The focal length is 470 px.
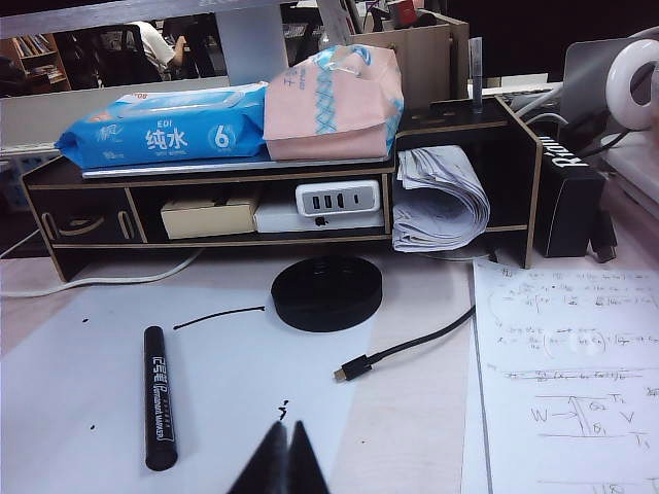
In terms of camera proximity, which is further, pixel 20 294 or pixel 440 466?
pixel 20 294

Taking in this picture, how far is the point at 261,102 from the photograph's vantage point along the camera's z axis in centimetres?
43.4

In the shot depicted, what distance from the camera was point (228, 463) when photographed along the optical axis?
283 mm

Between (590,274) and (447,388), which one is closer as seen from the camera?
(447,388)

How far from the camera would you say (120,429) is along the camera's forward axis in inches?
12.42

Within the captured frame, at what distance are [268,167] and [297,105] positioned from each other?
6.0 cm

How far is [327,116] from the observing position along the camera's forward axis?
0.401 meters

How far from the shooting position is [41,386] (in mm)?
362

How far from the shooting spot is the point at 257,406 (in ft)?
1.054

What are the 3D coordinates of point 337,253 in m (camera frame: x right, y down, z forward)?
(0.002, 0.009, 0.504)

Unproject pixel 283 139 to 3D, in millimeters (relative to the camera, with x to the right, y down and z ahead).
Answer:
(-44, -91, 401)

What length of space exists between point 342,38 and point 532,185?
333mm

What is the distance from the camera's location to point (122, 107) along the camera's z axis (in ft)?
1.583

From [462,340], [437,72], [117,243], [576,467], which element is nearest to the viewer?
[576,467]

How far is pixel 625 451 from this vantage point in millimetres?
261

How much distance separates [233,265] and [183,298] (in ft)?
0.226

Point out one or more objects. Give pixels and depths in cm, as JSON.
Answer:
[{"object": "round black puck", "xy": [326, 292], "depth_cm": 41.8}, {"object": "marker", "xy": [158, 396], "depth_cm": 31.7}]

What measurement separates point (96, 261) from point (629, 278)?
1.788ft
